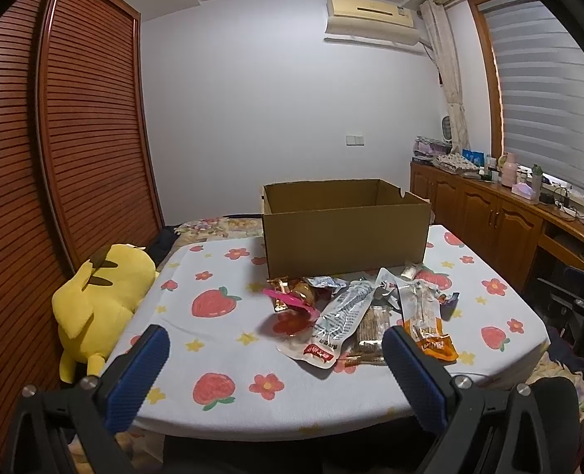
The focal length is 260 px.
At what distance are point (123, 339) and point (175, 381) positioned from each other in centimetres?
12.5

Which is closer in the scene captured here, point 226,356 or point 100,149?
point 226,356

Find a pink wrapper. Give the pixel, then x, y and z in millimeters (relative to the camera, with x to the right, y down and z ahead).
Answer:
(290,303), at (-2, 81, 306)

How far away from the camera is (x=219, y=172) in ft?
7.037

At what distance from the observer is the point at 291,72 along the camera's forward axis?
6.098ft

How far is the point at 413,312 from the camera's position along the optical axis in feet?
1.031

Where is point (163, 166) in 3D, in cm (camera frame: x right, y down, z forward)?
(-115.7, -66.3, 205.7)

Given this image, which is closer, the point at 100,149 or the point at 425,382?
the point at 425,382

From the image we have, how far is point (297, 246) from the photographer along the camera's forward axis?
0.413m

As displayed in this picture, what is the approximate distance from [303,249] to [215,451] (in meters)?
0.326

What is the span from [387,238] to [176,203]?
2.200 metres

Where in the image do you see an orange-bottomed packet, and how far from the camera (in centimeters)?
(424,323), 28.0 centimeters

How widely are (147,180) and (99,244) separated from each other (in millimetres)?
546

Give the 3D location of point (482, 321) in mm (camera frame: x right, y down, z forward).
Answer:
(293, 120, 289)

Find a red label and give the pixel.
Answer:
[319,353]

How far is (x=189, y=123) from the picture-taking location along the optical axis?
1.937m

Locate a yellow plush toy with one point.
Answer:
(101, 294)

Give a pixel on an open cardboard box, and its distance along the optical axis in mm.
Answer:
[345, 232], 412 mm

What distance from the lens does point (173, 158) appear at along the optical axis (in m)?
2.041

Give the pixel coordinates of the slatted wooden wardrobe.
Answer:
[31, 187]

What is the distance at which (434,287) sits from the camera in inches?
13.56

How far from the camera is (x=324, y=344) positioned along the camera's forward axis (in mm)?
283

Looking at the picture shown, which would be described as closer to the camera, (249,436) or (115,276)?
(249,436)
